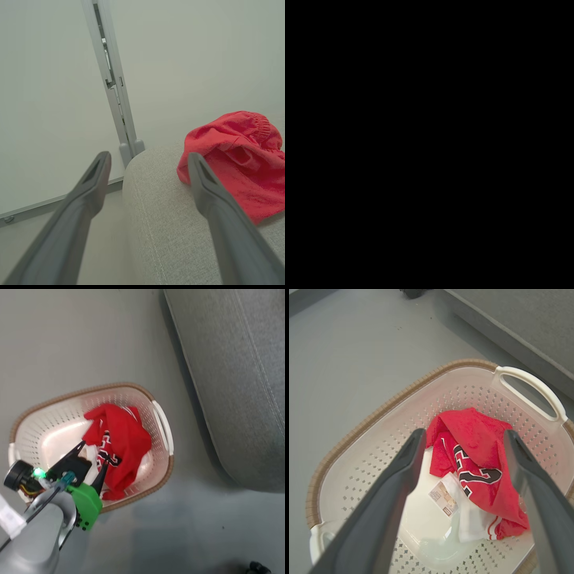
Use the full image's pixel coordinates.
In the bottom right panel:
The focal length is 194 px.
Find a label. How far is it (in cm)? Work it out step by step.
Pixel: (443, 493)
Endpoints: (434, 487), (454, 510)
Apparent size = sqrt((454 - 434)**2 + (510 - 487)**2) = 30 px
Actual size ~ 5.2 cm
Distance from the camera = focal length * actual size / apparent size = 194 * 5.2 / 30 = 33.6 cm
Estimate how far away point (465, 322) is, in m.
0.516
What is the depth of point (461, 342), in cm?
48.9
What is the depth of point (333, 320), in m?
0.516
